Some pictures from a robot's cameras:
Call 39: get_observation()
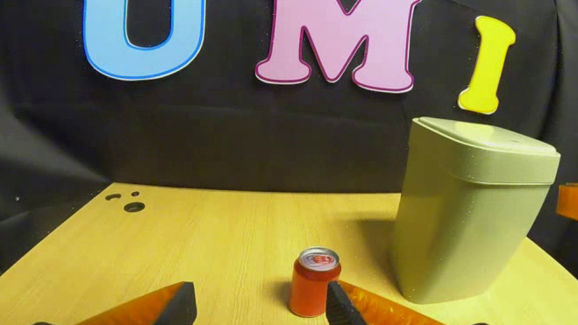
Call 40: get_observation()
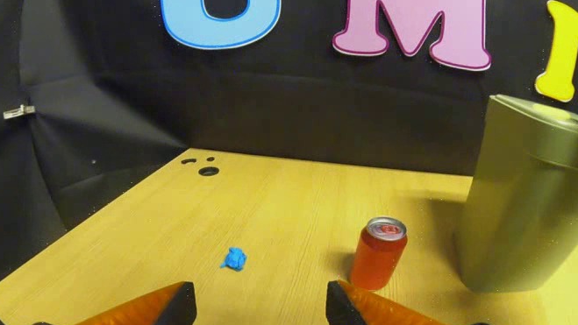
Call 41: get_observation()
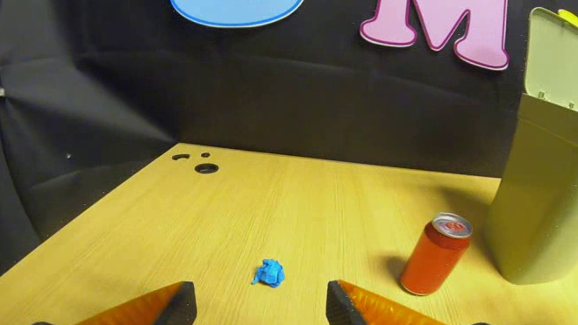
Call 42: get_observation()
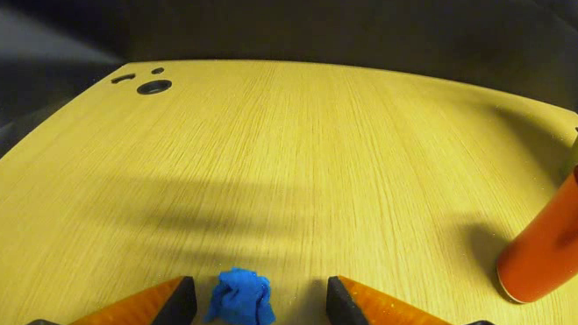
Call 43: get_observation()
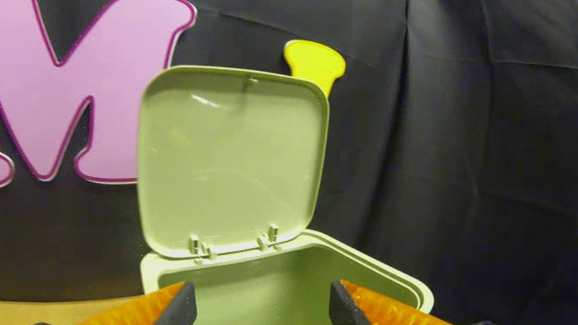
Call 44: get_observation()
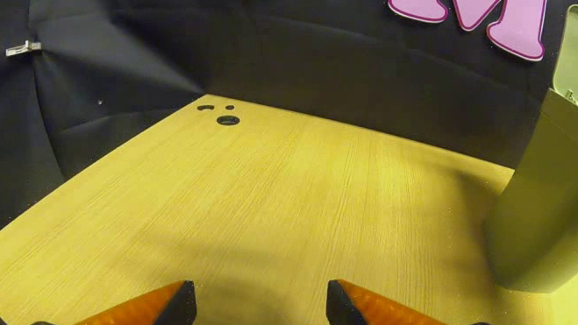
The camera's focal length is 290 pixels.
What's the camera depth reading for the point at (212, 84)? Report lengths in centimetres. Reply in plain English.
The camera is 67.5 cm from the point at (212, 84).
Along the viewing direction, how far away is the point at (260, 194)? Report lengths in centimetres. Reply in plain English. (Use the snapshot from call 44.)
42.1 cm from the camera.
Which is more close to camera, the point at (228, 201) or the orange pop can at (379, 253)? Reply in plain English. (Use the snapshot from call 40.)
It's the orange pop can at (379, 253).
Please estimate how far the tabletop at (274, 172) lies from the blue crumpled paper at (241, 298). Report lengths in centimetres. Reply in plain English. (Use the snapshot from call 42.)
Approximately 12.2 cm.
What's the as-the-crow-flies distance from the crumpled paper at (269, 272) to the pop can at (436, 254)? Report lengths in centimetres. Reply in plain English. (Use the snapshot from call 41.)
Estimated: 19.9 cm.
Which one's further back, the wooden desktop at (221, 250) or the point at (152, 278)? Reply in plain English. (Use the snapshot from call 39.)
The wooden desktop at (221, 250) is further away.
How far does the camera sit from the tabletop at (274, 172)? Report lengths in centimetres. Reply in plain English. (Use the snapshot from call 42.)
It's roughly 22.3 cm from the lens.
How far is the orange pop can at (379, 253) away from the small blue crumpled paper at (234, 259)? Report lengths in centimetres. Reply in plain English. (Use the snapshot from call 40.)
Straight line: 20.5 cm.
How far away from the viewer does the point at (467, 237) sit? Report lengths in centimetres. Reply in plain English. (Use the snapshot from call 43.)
Its depth is about 58.0 cm.
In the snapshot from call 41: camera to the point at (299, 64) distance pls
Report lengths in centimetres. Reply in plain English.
Somewhere near 54.6 cm.
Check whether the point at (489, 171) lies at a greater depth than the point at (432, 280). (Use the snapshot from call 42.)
yes
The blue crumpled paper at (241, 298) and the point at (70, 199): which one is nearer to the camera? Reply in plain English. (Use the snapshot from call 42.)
The blue crumpled paper at (241, 298), I think.
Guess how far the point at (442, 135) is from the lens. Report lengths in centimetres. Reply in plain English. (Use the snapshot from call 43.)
The point at (442, 135) sits about 57.6 cm away.
